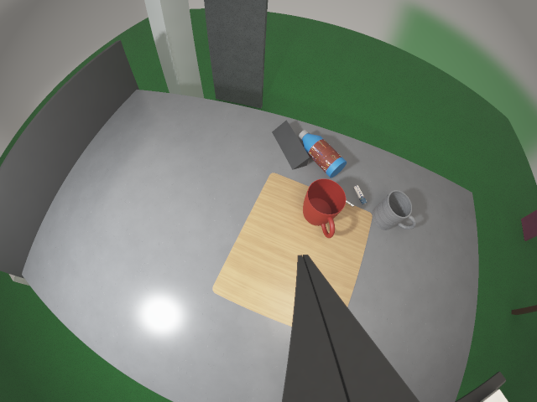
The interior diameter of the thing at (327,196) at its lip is 78 millimeters.
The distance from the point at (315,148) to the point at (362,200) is 169 millimeters.
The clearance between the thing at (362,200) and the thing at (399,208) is 24 millimeters.
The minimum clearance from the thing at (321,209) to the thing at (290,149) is 89 millimeters.
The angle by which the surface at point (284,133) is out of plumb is 49°.
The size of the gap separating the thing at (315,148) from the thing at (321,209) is 53 millimeters.
